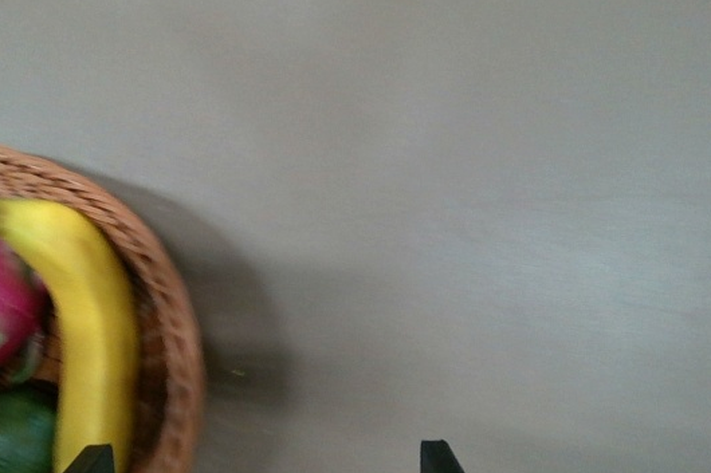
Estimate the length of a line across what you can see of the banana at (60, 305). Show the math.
Real size ~ 15.8 cm
Edge pixels: (13, 200), (128, 459)
Size in the image = sqrt((128 - 13)**2 + (459 - 200)**2) = 283 px
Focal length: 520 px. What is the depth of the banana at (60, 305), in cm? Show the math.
Distance = focal length * real size / size in the image = 520 * 15.8 / 283 = 29.0 cm
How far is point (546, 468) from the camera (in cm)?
30.6
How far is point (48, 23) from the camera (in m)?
0.37
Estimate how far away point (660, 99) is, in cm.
29.8
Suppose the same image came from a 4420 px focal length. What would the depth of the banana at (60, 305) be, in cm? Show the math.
Distance = focal length * real size / size in the image = 4420 * 15.8 / 283 = 246.8 cm
